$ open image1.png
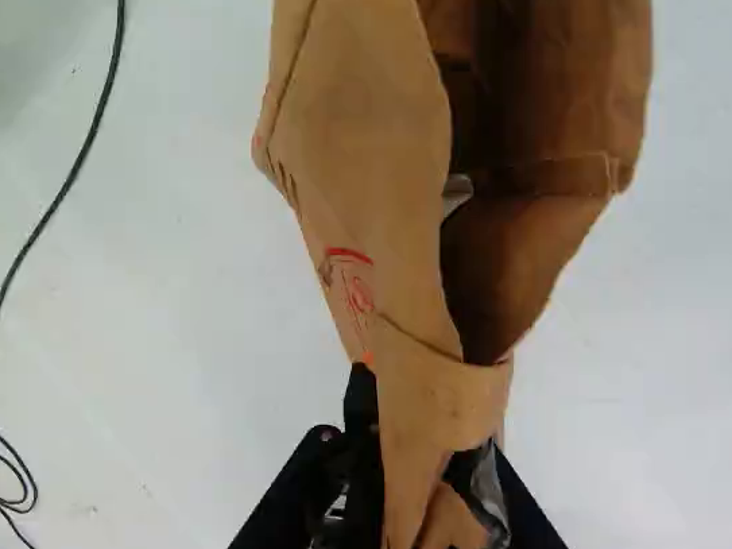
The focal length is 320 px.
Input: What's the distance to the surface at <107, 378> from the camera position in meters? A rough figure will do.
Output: 0.84
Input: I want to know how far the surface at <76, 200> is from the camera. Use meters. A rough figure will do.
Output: 0.75
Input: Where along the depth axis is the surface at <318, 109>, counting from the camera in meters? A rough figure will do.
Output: 0.09
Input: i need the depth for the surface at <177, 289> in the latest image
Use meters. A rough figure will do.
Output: 0.74
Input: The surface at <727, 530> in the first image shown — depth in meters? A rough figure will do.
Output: 0.59
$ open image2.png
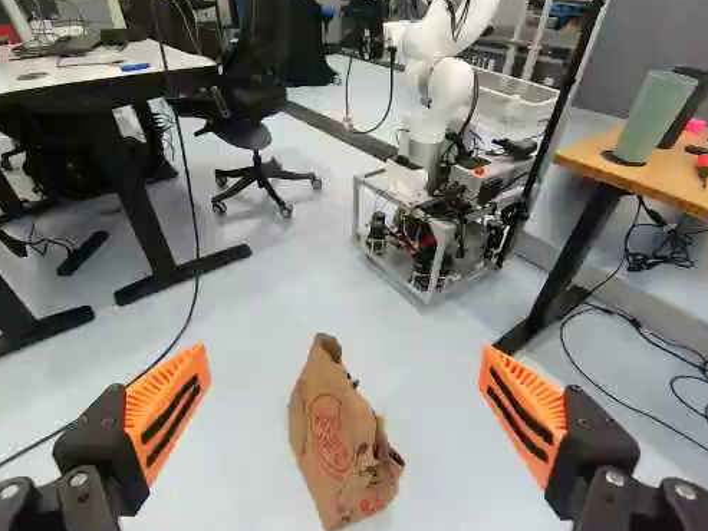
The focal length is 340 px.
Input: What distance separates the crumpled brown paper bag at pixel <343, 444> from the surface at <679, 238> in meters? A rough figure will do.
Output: 1.10
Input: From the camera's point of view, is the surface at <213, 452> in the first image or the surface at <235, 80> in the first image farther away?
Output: surface at <213, 452> in the first image
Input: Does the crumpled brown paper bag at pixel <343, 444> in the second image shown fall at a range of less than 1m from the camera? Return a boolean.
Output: true
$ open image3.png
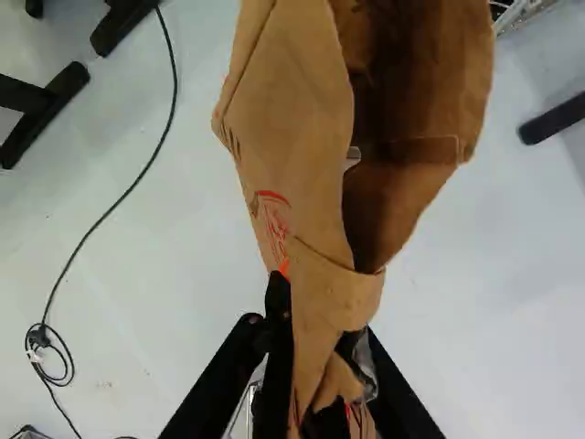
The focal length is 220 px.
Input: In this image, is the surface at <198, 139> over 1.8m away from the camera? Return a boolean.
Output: false
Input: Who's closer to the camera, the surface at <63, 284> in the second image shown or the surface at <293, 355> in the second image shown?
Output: surface at <293, 355> in the second image shown
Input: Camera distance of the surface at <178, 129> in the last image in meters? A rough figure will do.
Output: 0.79
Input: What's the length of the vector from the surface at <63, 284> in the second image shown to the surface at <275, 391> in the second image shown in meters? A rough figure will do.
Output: 1.13
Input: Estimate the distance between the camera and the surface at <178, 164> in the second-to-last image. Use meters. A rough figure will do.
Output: 2.49
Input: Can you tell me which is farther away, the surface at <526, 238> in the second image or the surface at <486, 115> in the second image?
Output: surface at <526, 238> in the second image
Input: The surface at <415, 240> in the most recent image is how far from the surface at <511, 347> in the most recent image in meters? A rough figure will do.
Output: 0.52
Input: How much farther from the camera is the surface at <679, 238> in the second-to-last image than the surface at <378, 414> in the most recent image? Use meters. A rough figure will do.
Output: 0.90
